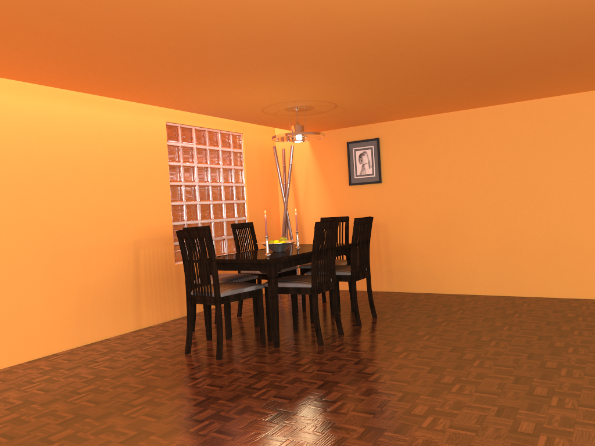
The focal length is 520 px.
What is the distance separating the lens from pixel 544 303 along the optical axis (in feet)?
13.9

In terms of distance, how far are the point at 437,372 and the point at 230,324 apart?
1.59 m

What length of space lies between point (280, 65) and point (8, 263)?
6.96 feet

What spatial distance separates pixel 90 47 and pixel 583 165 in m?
3.83

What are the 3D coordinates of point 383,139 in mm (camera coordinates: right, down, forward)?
(868, -839, 5185)

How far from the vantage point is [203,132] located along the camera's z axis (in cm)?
489

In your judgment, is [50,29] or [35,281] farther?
[35,281]

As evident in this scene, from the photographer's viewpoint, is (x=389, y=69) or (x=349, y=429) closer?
(x=349, y=429)

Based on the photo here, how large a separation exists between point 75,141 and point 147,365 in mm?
1719

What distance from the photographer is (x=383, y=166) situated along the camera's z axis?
5203mm

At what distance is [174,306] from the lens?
4.47m

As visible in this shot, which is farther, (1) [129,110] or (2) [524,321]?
(1) [129,110]

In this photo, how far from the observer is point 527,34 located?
2645 mm

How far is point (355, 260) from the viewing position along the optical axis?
151 inches

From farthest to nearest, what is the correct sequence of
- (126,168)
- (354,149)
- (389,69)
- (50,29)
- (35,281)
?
(354,149) > (126,168) > (35,281) > (389,69) > (50,29)

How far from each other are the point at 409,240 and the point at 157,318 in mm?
2492

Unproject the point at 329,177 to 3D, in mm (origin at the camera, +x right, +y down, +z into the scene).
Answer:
(340, -490, 5538)

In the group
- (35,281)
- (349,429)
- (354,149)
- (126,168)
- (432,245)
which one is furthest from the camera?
(354,149)

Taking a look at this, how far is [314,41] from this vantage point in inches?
101

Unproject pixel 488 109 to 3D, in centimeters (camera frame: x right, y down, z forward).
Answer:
(172, -102, 464)

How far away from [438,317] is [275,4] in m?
2.71

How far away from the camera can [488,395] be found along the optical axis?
2.32 meters

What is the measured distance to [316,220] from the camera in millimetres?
5644
